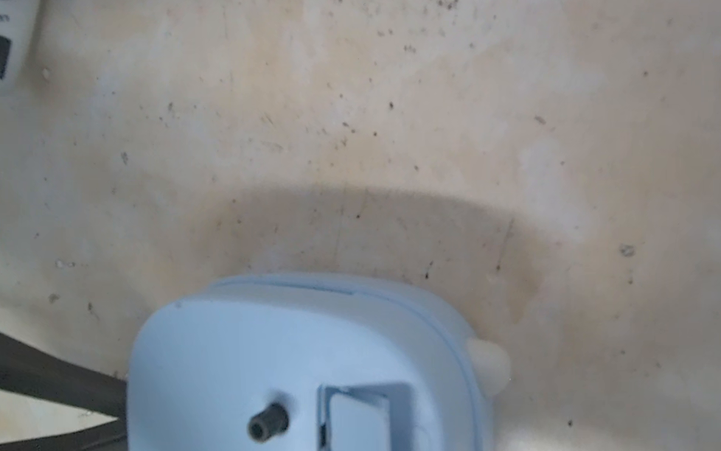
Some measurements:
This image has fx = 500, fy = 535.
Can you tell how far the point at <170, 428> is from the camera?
It's roughly 117 millimetres from the lens.
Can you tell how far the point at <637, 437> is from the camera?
It's roughly 109 millimetres from the lens.
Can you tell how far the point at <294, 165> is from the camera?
It's roughly 148 millimetres from the lens.
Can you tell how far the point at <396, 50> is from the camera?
It's roughly 132 millimetres from the lens.
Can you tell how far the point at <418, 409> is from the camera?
It's roughly 90 millimetres from the lens.
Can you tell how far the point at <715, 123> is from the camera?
It's roughly 100 millimetres from the lens.
